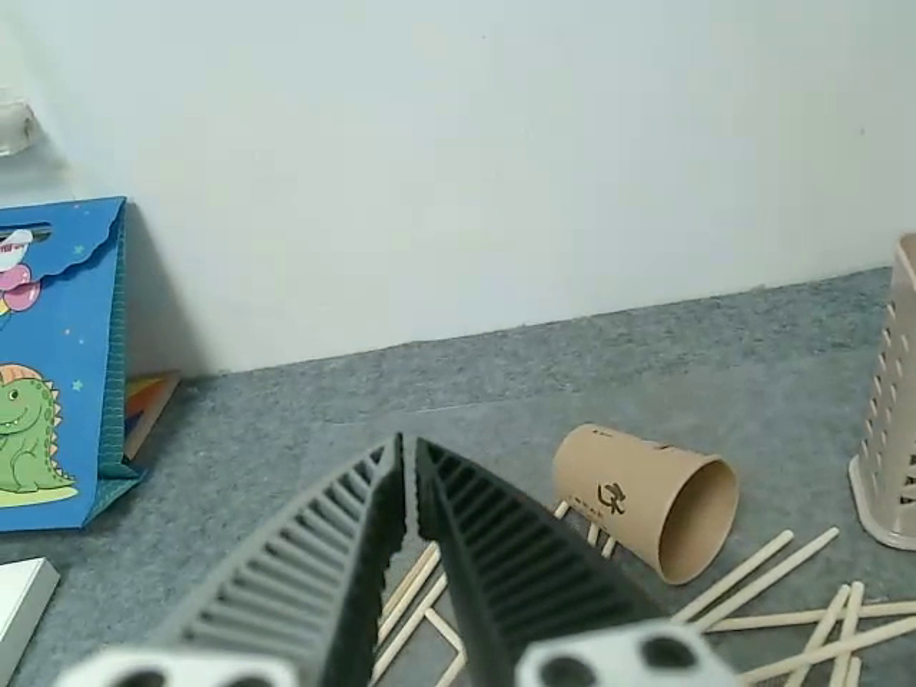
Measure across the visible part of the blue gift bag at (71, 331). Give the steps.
Physical size ≈ 25.7 cm
Edges: (71, 202), (71, 525)
Size in pixels = 525 - 202 = 323 px
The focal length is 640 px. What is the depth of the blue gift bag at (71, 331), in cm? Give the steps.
Depth = focal length × physical size / size in pixels = 640 × 25.7 / 323 = 50.9 cm
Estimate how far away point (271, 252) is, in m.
0.557
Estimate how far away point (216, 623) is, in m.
0.082
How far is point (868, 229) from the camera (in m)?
0.550
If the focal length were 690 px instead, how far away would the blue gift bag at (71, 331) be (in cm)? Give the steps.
Depth = focal length × physical size / size in pixels = 690 × 25.7 / 323 = 54.9 cm
